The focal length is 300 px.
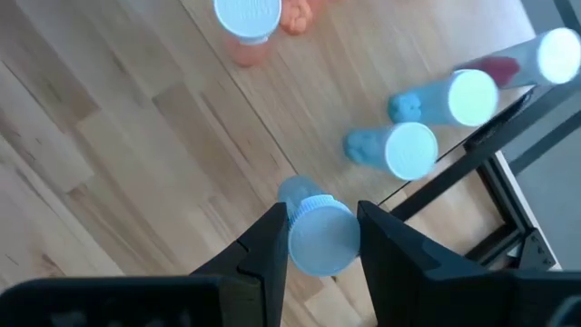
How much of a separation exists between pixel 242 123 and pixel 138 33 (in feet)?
0.445

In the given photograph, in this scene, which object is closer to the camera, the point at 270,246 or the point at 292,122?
the point at 270,246

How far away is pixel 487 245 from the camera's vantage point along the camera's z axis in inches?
14.81

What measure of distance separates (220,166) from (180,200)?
0.056m

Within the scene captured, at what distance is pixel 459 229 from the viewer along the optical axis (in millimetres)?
383

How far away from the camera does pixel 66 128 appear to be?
28.9cm

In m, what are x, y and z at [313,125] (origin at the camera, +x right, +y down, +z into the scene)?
(0.011, -0.023, 0.185)

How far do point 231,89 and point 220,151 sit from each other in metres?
0.067

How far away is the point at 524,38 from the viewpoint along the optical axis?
0.206 m

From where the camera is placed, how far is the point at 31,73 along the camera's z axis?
27.9 centimetres

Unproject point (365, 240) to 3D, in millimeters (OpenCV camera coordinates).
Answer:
(21, 24, 91)

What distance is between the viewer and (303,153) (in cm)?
18.6

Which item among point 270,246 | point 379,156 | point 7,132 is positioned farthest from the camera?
point 7,132

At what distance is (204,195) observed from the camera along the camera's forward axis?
32.0 cm

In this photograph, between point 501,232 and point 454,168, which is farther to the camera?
point 501,232

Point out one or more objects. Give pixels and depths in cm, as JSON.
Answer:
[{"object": "white cap", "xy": [320, 234], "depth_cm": 9.5}, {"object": "pink-red bottle", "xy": [247, 23], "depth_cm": 11.4}]

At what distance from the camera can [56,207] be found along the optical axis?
29.4cm
